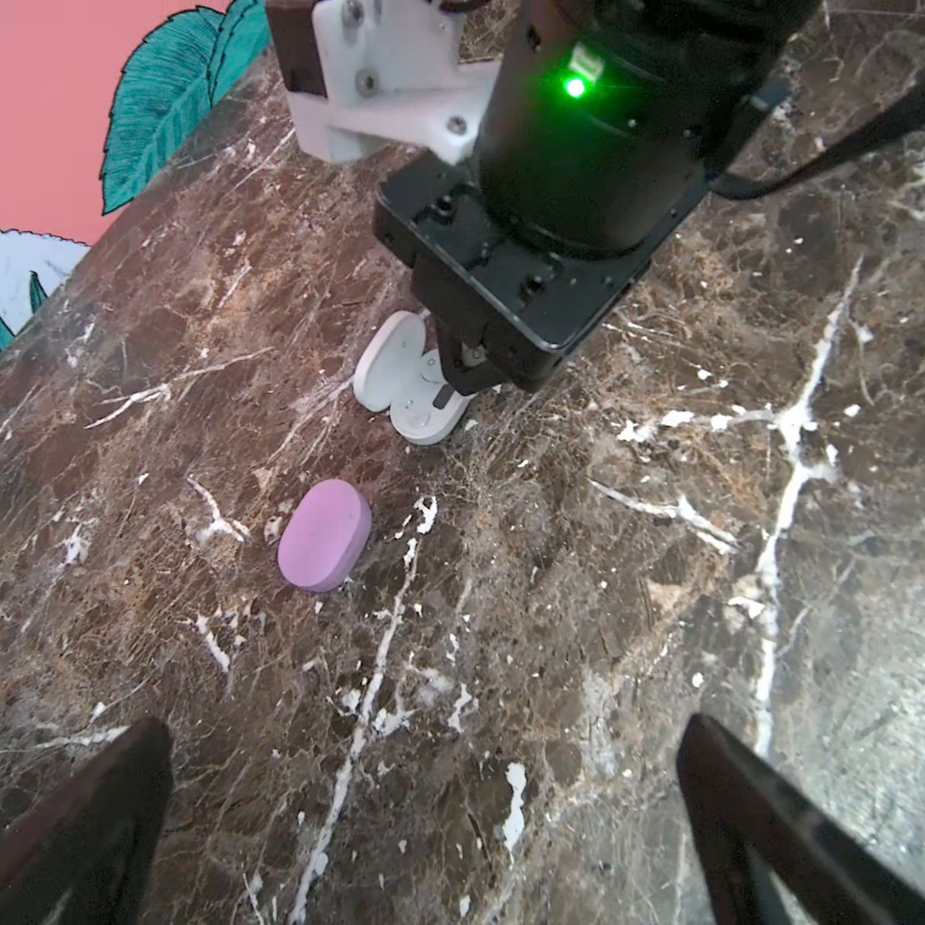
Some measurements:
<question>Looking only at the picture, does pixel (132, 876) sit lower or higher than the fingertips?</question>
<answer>lower</answer>
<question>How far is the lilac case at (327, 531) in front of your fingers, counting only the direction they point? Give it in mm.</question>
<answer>175 millimetres</answer>
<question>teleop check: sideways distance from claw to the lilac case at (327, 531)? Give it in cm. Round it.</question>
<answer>5 centimetres left</answer>
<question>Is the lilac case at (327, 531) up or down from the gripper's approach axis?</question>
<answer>down</answer>
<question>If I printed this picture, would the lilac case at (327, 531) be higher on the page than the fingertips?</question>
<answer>yes</answer>
